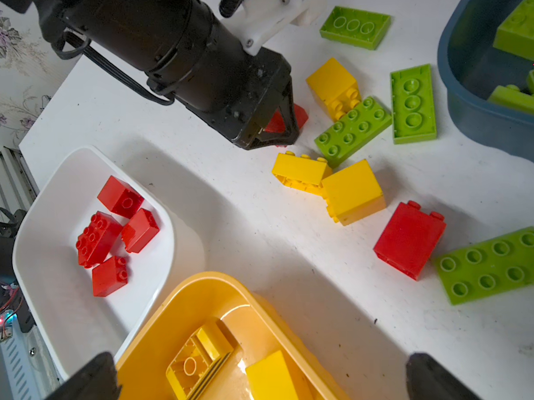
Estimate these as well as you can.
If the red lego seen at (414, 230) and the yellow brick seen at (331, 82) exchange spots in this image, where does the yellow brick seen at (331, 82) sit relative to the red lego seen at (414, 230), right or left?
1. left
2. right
2
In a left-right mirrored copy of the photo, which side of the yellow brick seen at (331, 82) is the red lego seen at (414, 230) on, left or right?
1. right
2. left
2
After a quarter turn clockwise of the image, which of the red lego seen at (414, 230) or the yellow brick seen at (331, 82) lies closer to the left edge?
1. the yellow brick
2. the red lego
2
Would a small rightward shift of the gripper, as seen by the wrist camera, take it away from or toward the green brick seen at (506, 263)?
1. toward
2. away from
1
